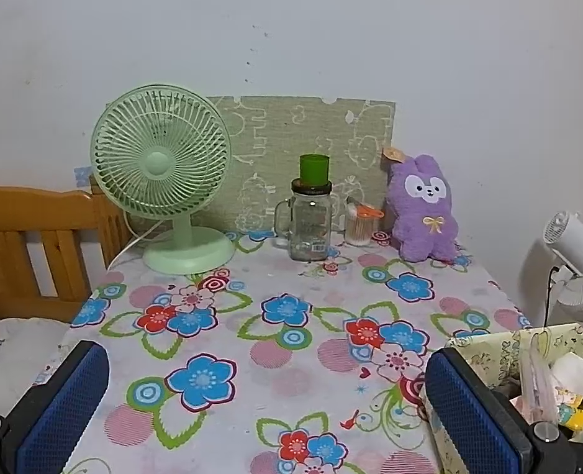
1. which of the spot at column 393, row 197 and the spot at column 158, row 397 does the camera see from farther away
spot at column 393, row 197
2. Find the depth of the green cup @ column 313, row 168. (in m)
0.644
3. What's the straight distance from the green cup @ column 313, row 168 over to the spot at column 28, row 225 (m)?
0.656
